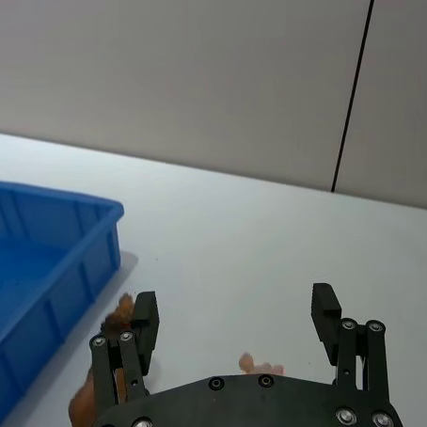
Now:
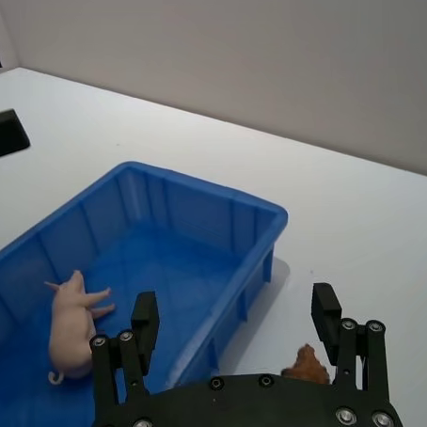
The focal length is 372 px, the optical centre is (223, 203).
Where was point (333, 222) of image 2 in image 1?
[178, 220]
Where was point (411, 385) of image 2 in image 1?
[229, 326]
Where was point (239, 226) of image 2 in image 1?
[86, 225]
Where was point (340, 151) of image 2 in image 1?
[190, 166]
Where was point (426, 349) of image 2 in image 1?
[243, 300]
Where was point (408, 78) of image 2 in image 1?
[228, 101]
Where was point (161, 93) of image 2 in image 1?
[24, 128]
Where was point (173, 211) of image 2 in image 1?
[26, 221]
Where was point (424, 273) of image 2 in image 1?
[248, 247]
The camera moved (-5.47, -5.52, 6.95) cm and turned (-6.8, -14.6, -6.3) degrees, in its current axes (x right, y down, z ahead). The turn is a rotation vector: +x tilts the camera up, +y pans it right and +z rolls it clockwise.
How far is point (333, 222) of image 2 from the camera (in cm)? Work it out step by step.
Same point in image 1: (178, 220)
Lens distortion: small
With the camera's turn undone = (178, 220) rotated by (6.8, 14.6, 6.3) degrees = (274, 176)
Disparity in x = 274 - 333 = -59 px
Pixels from centre = 274 - 223 = 51 px
Depth = (focal length × move right - pixels from centre × move ahead) / disparity = (372 × (-5.47) - 51 × 6.95) / (-59) = (-2034.84 - 354.45) / (-59) = -2389.29 / (-59) = 40.5 cm
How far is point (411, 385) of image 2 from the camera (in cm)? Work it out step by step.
Same point in image 1: (229, 326)
Lens distortion: small
With the camera's turn undone = (229, 326) rotated by (6.8, 14.6, 6.3) degrees = (313, 287)
Disparity in x = 313 - 411 = -98 px
Pixels from centre = 313 - 223 = 90 px
Depth = (focal length × move right - pixels from centre × move ahead) / disparity = (372 × (-5.47) - 90 × 6.95) / (-98) = (-2034.84 - 625.5) / (-98) = -2660.34 / (-98) = 27.1 cm
